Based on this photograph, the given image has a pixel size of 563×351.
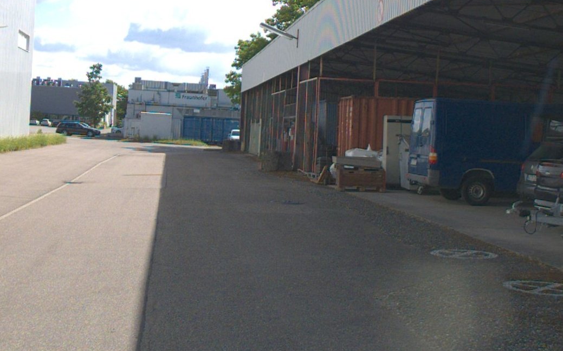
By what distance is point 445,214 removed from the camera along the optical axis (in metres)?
16.9

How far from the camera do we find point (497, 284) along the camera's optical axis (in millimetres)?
9273

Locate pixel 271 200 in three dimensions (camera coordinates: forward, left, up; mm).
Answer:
(19031, 225, -522)

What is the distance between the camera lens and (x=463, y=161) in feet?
65.4

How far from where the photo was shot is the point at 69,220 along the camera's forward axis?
45.7ft

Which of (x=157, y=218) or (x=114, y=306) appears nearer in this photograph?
(x=114, y=306)

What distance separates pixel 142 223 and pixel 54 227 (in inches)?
58.0

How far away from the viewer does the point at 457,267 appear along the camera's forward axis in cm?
1055

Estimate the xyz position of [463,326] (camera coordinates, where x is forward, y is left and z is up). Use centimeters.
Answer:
(728, -146, -115)

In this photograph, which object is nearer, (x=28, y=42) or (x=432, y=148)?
(x=432, y=148)

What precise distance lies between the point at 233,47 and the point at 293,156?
37709 millimetres

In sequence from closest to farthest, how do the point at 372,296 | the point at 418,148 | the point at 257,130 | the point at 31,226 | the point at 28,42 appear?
the point at 372,296 < the point at 31,226 < the point at 418,148 < the point at 257,130 < the point at 28,42

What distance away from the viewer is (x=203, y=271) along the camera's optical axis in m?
9.43

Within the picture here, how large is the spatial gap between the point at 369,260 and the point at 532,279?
74.7 inches

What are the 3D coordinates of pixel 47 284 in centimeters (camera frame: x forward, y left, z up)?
(841, 226, -101)

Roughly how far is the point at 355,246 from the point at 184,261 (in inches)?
109

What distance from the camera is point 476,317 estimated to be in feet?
24.8

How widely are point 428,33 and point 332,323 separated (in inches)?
1064

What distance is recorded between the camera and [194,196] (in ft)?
63.6

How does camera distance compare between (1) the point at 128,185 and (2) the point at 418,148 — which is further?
(1) the point at 128,185

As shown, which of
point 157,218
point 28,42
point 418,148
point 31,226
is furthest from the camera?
point 28,42

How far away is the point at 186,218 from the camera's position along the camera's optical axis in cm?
1478

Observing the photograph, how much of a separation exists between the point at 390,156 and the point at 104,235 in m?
13.6
